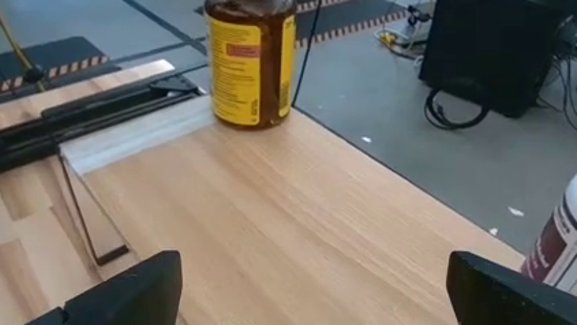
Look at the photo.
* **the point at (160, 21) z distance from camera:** 3357 mm.
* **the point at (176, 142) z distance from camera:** 373 mm.
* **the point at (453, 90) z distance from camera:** 2573 mm.
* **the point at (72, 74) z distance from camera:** 2654 mm.
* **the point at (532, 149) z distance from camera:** 2219 mm.
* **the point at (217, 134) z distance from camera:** 385 mm.
